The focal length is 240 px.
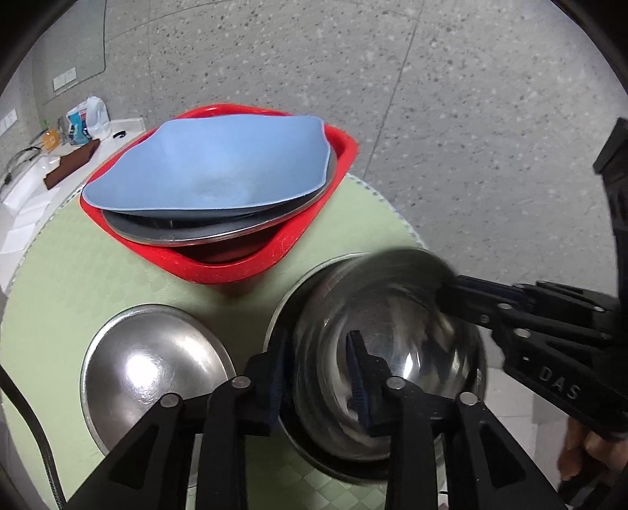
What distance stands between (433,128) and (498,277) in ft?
1.594

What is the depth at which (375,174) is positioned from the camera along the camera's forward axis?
45.5 centimetres

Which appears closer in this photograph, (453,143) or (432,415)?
(432,415)

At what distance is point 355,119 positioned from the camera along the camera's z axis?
369 mm

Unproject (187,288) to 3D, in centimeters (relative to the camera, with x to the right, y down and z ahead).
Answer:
(-10.2, 1.3, 17.9)

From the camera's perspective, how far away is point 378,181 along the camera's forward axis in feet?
1.532

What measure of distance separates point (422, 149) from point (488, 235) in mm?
280

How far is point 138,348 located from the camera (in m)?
0.138

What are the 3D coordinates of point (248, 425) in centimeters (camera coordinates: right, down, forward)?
(-2.1, 5.0, 6.5)

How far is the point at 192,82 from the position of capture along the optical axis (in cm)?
34.7

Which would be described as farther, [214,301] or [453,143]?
[453,143]

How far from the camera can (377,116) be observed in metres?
0.350

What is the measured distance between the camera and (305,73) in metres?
0.313

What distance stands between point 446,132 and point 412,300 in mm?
358

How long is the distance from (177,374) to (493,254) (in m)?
0.687

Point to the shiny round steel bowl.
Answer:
[392, 353]

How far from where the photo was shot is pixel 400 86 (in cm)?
28.9
